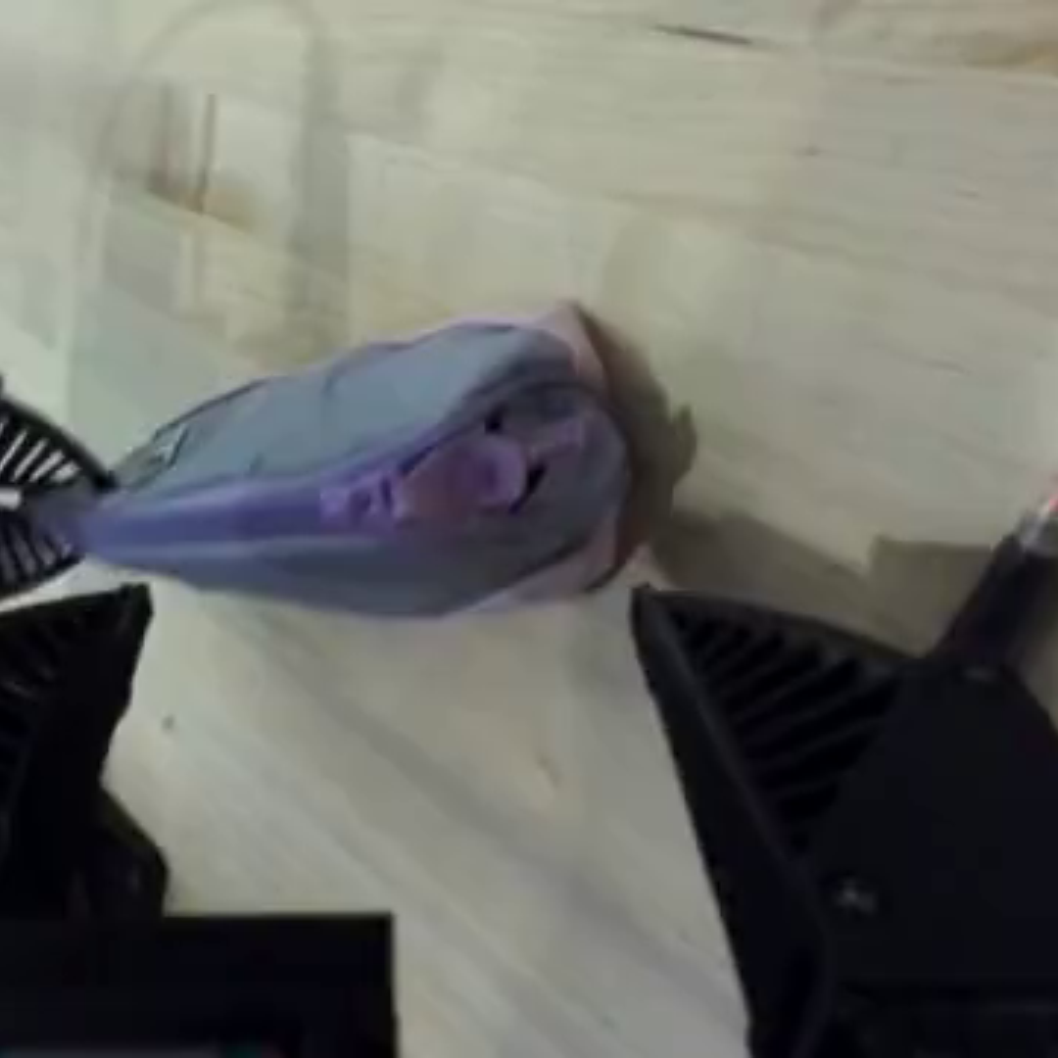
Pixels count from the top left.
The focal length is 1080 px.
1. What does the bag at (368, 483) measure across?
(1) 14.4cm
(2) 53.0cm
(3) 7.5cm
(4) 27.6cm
3
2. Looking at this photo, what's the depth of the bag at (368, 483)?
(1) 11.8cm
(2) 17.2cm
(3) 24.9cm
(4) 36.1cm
3
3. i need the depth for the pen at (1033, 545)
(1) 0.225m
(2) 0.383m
1
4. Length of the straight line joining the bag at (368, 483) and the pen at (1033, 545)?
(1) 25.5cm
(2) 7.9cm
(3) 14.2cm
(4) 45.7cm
3
